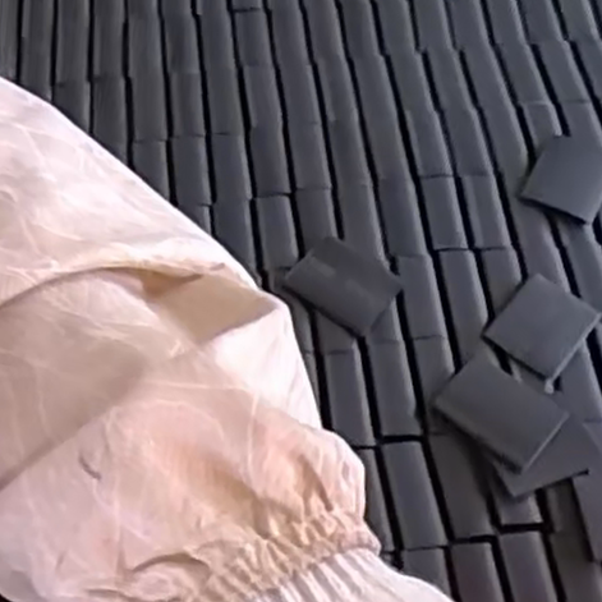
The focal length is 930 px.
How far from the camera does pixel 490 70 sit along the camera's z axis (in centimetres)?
38.1

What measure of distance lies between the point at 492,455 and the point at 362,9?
0.655ft

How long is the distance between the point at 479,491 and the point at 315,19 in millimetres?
207

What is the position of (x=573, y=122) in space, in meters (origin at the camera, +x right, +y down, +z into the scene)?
(0.102, -0.068, 0.369)

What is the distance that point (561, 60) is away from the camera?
384 mm

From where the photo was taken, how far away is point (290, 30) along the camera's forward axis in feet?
1.280

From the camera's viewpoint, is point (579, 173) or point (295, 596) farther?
point (579, 173)

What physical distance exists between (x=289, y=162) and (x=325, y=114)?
0.086 ft

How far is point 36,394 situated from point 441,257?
0.521 ft

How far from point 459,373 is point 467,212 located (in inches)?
2.70

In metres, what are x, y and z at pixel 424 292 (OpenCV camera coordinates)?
(0.041, -0.003, 0.326)

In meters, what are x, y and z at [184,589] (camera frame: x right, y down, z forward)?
(-0.025, 0.061, 0.199)

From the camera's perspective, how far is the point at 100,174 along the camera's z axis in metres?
0.287

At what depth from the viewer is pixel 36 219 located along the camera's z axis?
260 mm

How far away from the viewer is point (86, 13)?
0.393m

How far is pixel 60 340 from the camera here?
240 millimetres

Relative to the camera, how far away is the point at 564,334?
0.319m

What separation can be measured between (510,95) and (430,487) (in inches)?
6.50

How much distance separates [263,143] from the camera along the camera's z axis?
356mm
